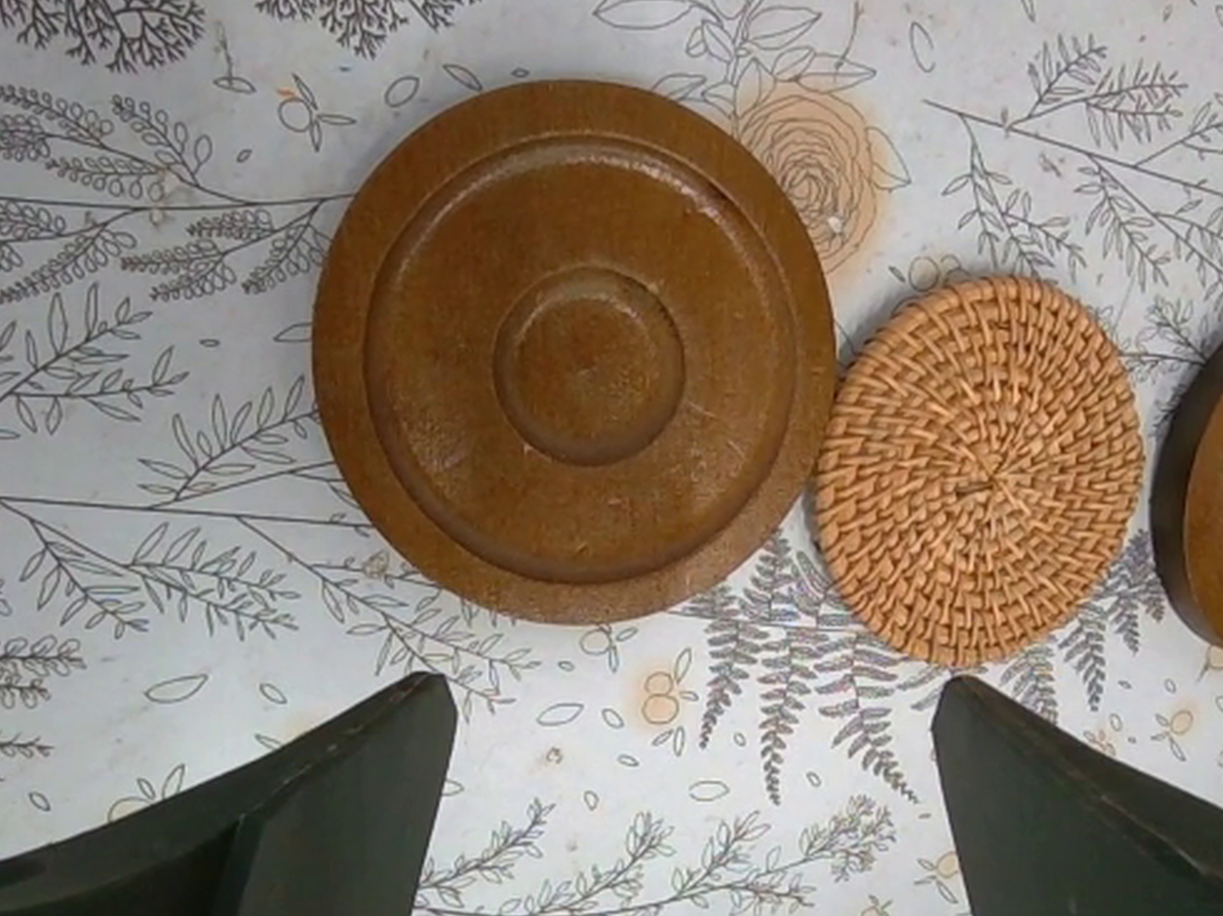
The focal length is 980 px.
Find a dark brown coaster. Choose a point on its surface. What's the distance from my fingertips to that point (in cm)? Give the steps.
Where the fingertips would meet: at (690, 696), depth ≈ 14.9 cm
Dark brown coaster: at (577, 355), depth ≈ 20.3 cm
Ahead = object depth - fingertip depth = 20.3 - 14.9 = 5.4 cm
Right of the fingertips ≈ -2.5 cm
Down from the fingertips ≈ -6.4 cm
Total distance = √(ahead² + right² + down²) = √(5.4² + (-2.5)² + (-6.4)²) = 8.7 cm
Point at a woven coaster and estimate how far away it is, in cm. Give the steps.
Location: (977, 485)
Edge pixels: (918, 656), (1043, 282)
Span in the image = √((1043 - 918)² + (656 - 282)²) = 394 px
True span ≈ 9.7 cm
Distance from the camera = focal length · true span / span in the image = 980 · 9.7 / 394 = 24.1 cm
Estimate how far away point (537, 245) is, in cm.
19.2
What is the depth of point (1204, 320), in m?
0.265
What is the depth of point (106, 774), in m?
0.194
